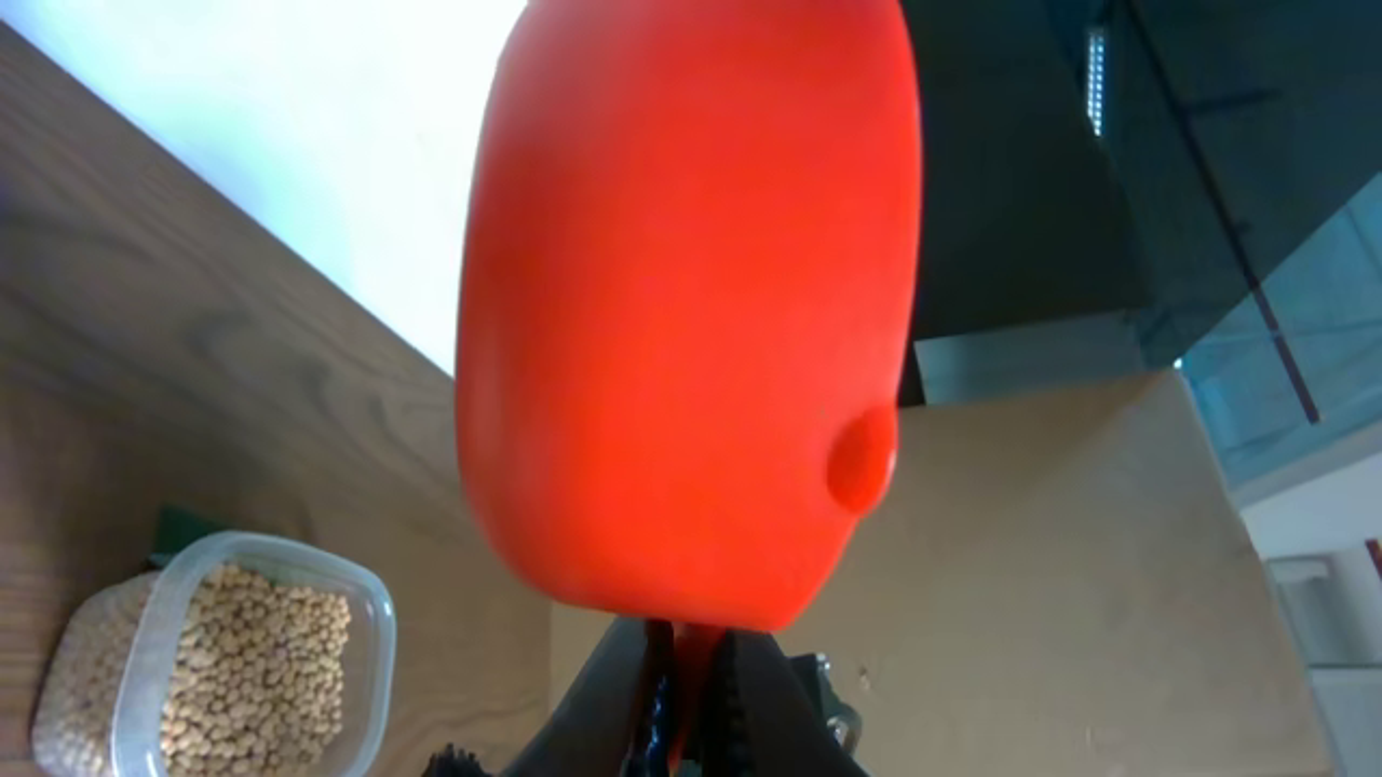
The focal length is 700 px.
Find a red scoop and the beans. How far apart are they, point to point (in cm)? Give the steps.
Red scoop: pixel (692, 305), depth ≈ 7.4 cm
Beans: pixel (249, 650), depth ≈ 33.6 cm
Difference across the image ≈ 25.5 cm
Depth difference = 33.6 - 7.4 = 26.2 cm
Straight-line distance = √(difference across the image² + depth difference²) = √(25.5² + 26.2²) = 36.6 cm
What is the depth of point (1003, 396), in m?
0.801
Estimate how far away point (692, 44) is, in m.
0.073
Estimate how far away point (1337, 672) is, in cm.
237.0
